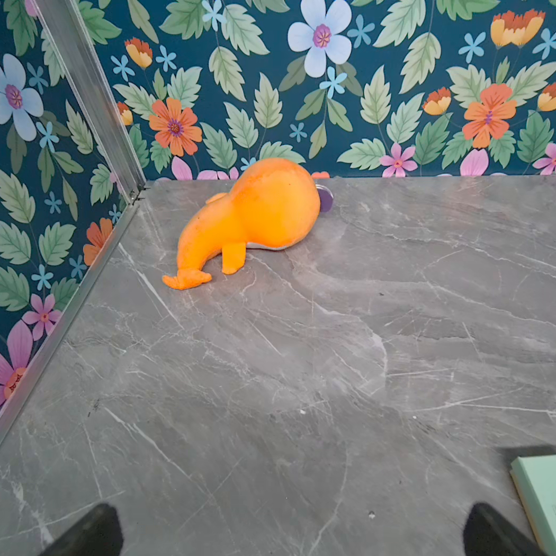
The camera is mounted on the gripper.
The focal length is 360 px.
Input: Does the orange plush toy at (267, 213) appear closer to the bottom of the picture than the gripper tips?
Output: No.
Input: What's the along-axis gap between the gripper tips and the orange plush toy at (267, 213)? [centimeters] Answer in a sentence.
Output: The fingertips would come level with the orange plush toy at (267, 213) after a forward move of 38.2 cm.
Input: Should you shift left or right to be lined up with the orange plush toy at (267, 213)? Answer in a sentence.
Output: To line up with the orange plush toy at (267, 213), the gripper must shift left.
